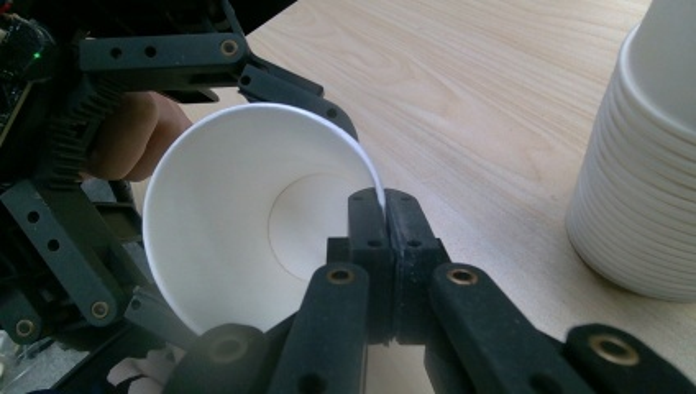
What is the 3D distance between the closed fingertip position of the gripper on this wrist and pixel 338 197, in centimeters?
4.1

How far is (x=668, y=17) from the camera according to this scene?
0.090m

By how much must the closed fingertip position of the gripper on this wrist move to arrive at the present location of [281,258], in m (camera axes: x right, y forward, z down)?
(-0.036, 0.032, 0.019)

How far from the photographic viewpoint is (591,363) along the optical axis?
51 mm

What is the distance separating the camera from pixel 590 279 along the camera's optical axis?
6.71 inches

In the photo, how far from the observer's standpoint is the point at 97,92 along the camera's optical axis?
11.1cm

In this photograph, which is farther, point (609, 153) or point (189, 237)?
point (609, 153)

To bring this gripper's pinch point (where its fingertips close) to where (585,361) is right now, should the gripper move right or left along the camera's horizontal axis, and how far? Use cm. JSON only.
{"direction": "right", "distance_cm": 2.6}

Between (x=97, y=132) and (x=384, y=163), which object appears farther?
(x=384, y=163)

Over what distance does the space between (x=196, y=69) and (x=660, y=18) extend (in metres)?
0.130

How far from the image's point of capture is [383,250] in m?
0.076

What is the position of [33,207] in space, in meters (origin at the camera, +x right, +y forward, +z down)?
(-0.091, 0.103, 0.003)

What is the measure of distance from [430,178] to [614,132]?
0.393ft

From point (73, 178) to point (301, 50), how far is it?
29.9cm

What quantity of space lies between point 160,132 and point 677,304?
0.233 m

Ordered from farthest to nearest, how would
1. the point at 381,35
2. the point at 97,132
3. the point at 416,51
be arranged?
the point at 381,35, the point at 416,51, the point at 97,132

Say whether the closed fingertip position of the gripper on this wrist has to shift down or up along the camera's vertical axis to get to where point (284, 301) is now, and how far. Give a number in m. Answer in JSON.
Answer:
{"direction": "down", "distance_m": 0.031}

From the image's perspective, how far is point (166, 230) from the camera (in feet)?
0.304

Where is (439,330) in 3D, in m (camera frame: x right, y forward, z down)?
(0.019, 0.072, 0.027)

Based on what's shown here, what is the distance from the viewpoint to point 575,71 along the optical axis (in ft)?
0.791

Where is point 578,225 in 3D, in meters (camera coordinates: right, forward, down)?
(0.110, 0.168, 0.014)

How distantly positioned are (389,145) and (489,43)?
121 mm

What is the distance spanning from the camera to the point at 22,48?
0.098 metres

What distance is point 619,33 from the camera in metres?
0.246

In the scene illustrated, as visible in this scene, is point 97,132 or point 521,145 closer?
point 97,132

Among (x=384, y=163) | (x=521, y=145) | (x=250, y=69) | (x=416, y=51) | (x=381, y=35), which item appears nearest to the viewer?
(x=250, y=69)

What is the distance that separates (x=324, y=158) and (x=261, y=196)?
3.0 centimetres
